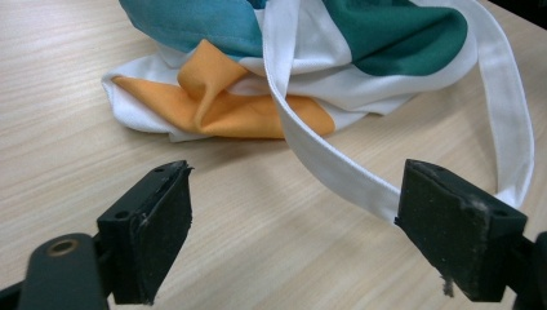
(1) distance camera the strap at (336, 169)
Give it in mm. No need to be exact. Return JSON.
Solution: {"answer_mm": 139}
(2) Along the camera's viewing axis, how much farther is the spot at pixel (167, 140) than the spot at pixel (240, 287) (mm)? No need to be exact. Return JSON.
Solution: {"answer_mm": 45}
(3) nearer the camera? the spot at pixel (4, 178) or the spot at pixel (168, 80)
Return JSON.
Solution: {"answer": "spot at pixel (4, 178)"}
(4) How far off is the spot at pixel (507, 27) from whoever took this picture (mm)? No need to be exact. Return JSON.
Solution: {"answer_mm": 379}
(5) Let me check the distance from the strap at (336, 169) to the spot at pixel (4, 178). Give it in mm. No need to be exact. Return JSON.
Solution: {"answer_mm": 173}
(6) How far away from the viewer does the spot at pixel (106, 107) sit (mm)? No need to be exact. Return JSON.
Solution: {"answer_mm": 188}
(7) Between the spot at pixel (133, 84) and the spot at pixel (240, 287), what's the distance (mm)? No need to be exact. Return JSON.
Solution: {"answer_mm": 131}
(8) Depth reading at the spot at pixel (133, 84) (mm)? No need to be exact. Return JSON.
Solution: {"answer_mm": 168}
